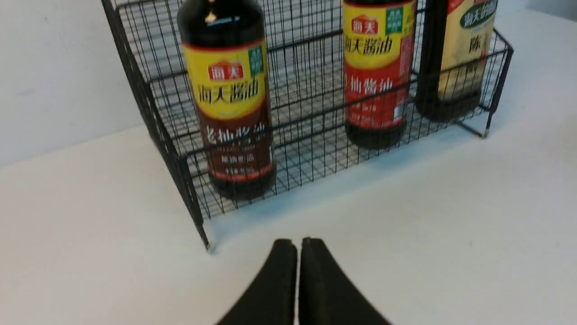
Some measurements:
Tell me how far into the scene the spot at column 405, row 270 sits, measured from the camera. [centimetres] Leave out the unit. 35.3
Which is farther from the spot the photo was taken from, the spot at column 312, row 219 or the spot at column 91, row 95? spot at column 91, row 95
What's the distance from my viewpoint to the spot at column 484, row 278 (centimetres)? Leave out the unit. 34.3
